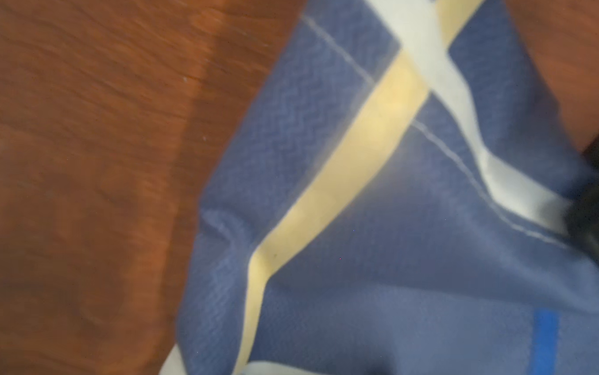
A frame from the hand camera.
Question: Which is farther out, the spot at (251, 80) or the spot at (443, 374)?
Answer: The spot at (251, 80).

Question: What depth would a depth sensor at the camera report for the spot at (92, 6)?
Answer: Around 122 mm.

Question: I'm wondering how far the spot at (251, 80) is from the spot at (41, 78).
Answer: Around 72 mm.

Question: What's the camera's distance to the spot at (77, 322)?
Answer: Around 104 mm.

